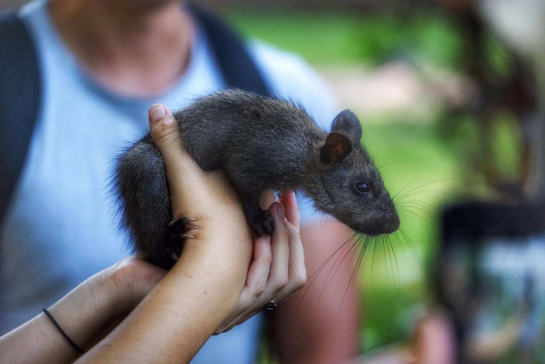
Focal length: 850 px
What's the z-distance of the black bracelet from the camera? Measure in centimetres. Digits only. 78
